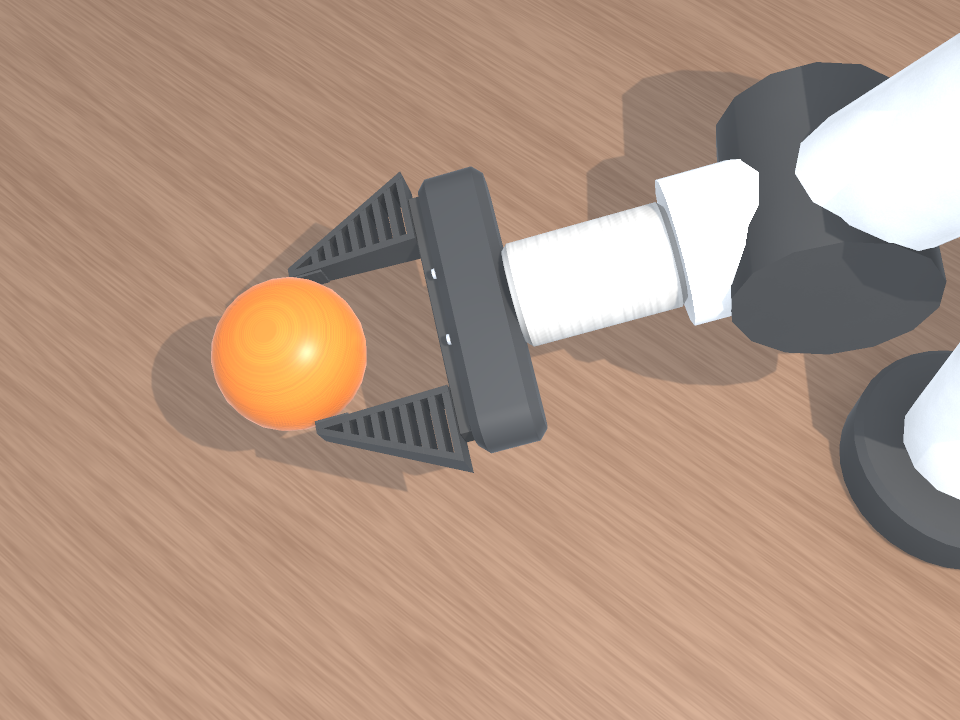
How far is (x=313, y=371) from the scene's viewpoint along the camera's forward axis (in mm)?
530

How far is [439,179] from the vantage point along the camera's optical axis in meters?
0.56

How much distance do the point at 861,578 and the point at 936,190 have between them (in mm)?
263

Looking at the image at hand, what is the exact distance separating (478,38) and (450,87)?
0.163 feet

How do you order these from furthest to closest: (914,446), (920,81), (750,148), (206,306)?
(206,306) > (914,446) > (750,148) > (920,81)

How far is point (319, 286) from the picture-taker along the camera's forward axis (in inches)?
21.73

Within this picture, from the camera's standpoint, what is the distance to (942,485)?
1.999 feet

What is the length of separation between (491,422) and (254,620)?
18.2 cm

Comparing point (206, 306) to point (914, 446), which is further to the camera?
point (206, 306)

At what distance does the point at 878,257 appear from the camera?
1.595 feet

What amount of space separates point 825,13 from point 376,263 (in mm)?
443

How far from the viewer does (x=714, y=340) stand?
27.47 inches

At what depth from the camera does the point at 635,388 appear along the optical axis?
2.230 feet

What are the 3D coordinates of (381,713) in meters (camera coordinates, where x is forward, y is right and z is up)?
(0.583, -0.049, -0.176)

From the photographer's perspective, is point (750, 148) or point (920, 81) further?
point (750, 148)

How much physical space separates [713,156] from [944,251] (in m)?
0.16

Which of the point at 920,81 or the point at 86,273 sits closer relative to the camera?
the point at 920,81

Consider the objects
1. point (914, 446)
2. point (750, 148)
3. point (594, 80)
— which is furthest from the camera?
point (594, 80)

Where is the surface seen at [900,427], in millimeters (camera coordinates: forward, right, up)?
(633, 227, -36)

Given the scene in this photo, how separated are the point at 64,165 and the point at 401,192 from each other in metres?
0.29

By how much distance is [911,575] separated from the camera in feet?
2.06

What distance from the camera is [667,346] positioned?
695mm

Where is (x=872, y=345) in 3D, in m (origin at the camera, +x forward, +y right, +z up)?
(0.547, 0.184, 0.007)
